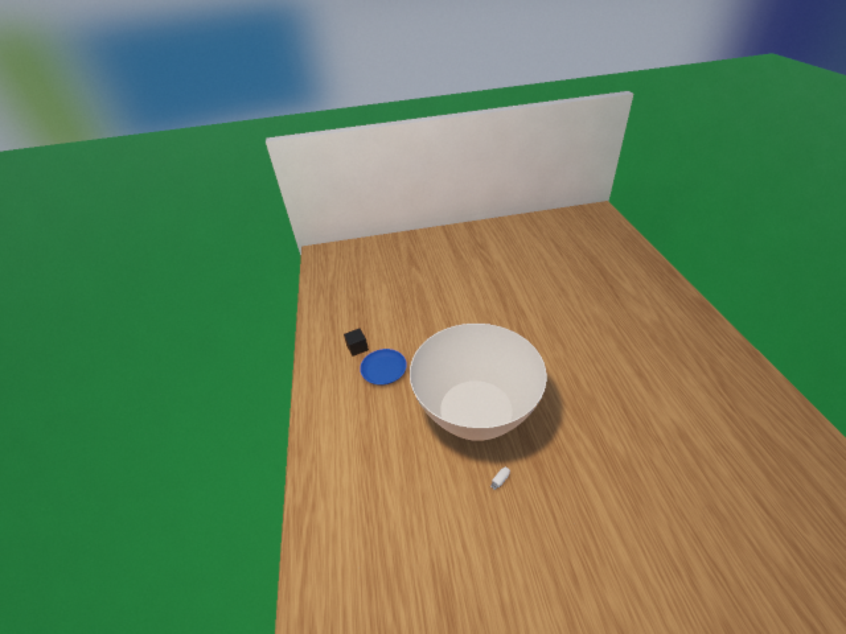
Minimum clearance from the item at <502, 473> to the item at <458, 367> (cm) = 3.7
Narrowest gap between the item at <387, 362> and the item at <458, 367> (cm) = 5.8
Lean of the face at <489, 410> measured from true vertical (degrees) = 90
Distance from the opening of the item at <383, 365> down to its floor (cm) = 0.8
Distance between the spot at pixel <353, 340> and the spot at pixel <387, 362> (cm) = 6.5
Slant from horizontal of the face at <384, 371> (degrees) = 0
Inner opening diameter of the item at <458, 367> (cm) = 16.9
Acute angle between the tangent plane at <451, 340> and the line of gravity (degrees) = 17
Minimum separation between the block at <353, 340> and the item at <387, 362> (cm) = 1.7
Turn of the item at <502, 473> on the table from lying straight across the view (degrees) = 48
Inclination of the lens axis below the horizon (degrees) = 42
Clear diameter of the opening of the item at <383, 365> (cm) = 6.8
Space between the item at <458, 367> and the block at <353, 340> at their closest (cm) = 13.0
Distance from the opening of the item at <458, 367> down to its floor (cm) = 8.3
